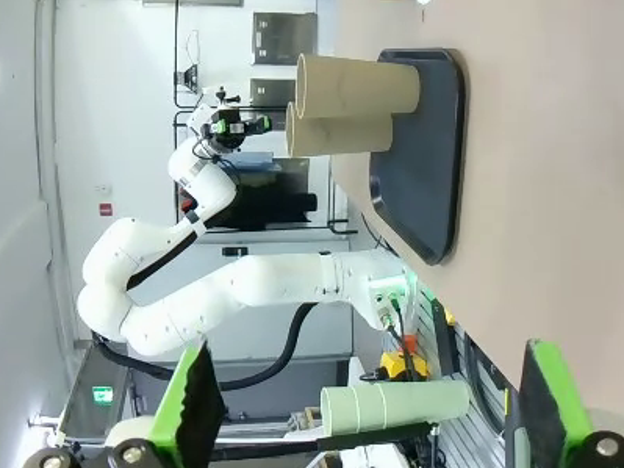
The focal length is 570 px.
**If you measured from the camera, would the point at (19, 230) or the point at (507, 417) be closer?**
The point at (507, 417).

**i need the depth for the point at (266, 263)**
3.8ft.

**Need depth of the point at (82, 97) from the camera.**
14.0ft.

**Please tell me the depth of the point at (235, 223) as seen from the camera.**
14.8ft.

